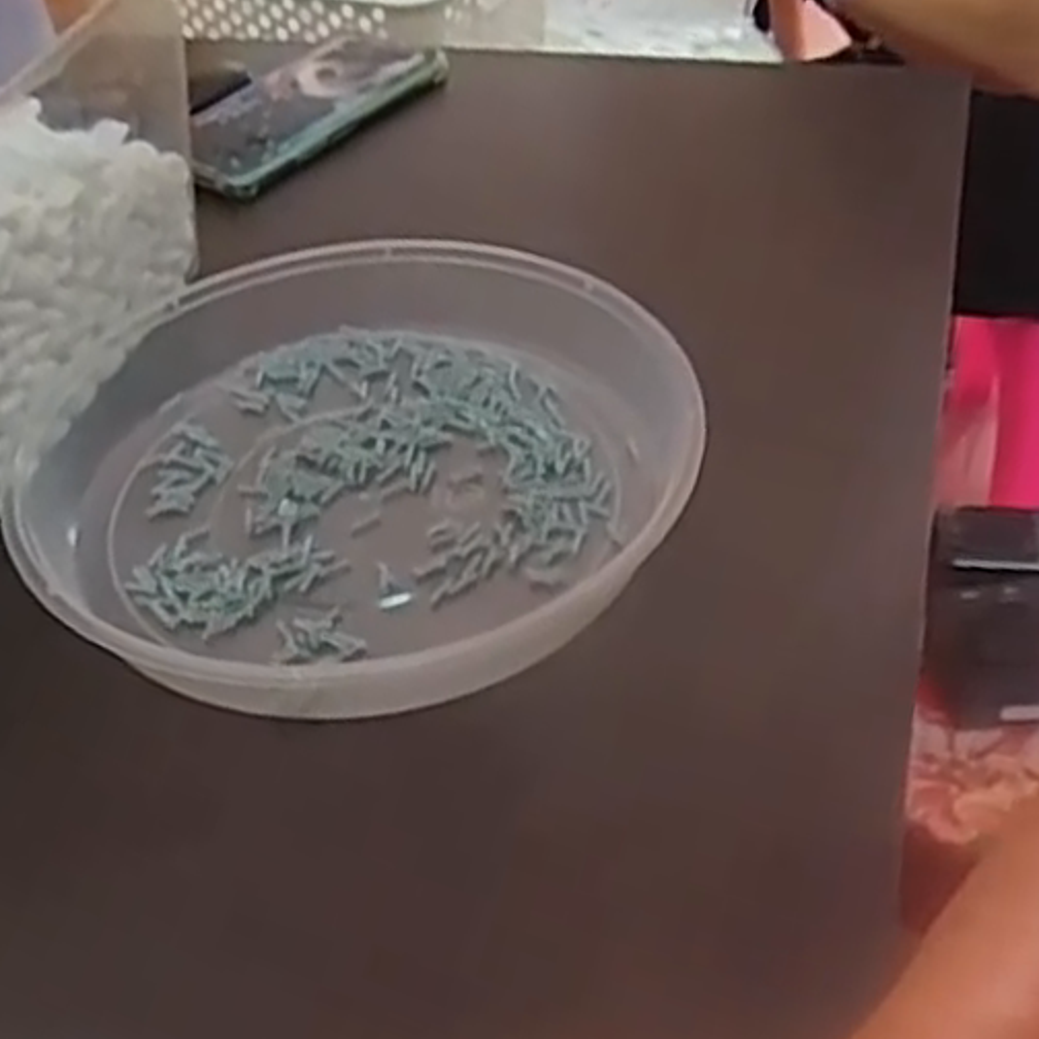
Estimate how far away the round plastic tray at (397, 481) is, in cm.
48.3
